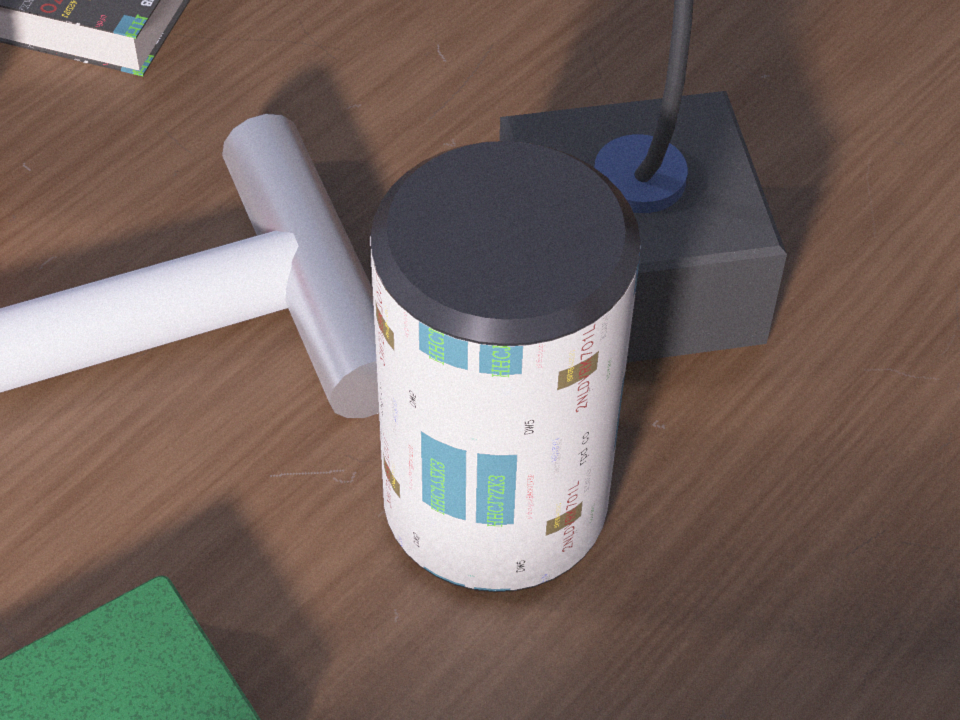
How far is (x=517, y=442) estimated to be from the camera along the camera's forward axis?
1.480 feet

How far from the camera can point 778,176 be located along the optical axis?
2.019ft

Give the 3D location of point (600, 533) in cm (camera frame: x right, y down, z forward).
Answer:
(3.5, 5.1, 52.7)

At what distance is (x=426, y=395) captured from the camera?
1.461 feet

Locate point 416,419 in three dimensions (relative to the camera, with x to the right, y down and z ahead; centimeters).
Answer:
(-1.6, 1.5, 45.7)

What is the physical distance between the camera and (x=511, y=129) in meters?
0.561

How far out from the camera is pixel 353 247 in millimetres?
593

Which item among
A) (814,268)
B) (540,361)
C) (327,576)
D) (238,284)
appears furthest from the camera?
(814,268)

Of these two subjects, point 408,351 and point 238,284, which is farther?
point 238,284

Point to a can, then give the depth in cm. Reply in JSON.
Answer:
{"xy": [501, 358], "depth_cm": 42.3}

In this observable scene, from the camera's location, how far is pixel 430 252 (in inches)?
16.96

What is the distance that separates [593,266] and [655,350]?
0.136m

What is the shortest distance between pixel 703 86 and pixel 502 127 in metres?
0.108

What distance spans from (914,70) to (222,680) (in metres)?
0.343

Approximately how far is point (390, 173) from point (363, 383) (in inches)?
4.11

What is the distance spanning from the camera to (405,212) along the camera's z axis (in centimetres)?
43.8

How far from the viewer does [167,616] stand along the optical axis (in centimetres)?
48.0

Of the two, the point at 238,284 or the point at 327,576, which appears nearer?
the point at 327,576
